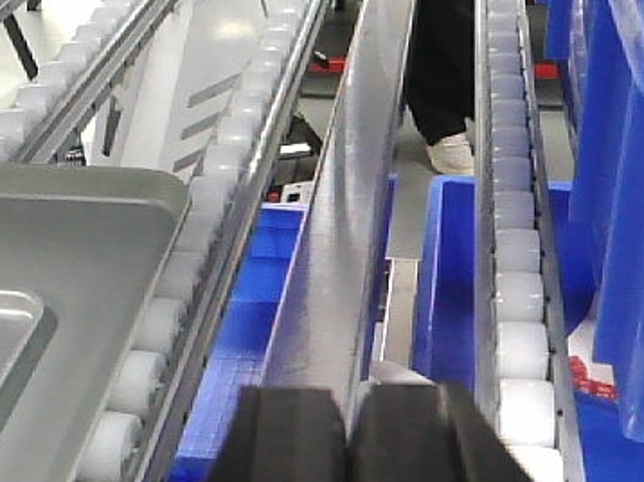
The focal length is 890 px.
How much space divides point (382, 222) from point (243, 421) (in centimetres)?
37.4

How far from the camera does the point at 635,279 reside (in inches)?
12.61

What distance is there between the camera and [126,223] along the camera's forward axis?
46.2cm

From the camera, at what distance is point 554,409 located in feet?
1.206

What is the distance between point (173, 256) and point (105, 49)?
0.294 m

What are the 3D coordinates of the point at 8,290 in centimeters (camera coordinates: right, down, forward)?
(-14.7, 2.3, 42.2)

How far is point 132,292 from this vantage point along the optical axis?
42.3 cm

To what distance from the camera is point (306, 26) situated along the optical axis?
730 mm

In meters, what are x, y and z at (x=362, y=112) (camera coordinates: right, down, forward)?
(0.025, -0.080, 0.549)

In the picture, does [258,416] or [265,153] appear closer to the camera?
[258,416]

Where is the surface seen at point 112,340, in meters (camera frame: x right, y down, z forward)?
(-0.092, 0.044, 0.396)

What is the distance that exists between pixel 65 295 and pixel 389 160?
206 millimetres

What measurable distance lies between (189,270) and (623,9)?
0.251 m

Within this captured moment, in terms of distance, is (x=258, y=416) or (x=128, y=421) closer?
(x=258, y=416)

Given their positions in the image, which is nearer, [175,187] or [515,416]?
[515,416]

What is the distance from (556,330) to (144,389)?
18.8 cm

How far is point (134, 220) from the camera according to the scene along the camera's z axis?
1.522 ft

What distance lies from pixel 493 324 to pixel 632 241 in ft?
0.367

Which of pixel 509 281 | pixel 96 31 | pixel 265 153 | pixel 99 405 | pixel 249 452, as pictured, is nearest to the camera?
pixel 249 452

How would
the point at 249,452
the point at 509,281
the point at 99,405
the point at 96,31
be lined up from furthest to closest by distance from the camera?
the point at 96,31
the point at 509,281
the point at 99,405
the point at 249,452

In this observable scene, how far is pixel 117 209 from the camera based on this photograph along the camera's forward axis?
47.2 cm

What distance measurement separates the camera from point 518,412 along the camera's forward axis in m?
0.368

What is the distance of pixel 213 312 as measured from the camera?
441mm
